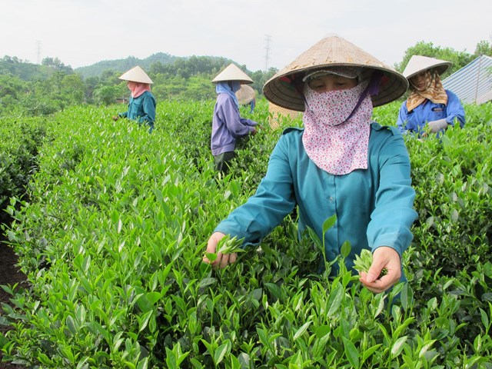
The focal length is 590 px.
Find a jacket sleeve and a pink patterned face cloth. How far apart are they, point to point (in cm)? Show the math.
Jacket sleeve: pixel (392, 199), depth ≈ 169.9 cm
Pink patterned face cloth: pixel (337, 129), depth ≈ 197.3 cm
Gap across the image ≈ 25.4 cm
Depth gap = 197.3 - 169.9 = 27.4 cm
Straight-line distance = √(gap across the image² + depth gap²) = √(25.4² + 27.4²) = 37.4 cm
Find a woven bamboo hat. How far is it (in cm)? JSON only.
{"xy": [324, 60], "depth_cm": 187.4}
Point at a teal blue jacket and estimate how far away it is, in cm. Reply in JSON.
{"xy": [330, 195], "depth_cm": 193.6}
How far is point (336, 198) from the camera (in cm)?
192.7
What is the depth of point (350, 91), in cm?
194.1
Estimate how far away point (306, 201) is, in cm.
197.0
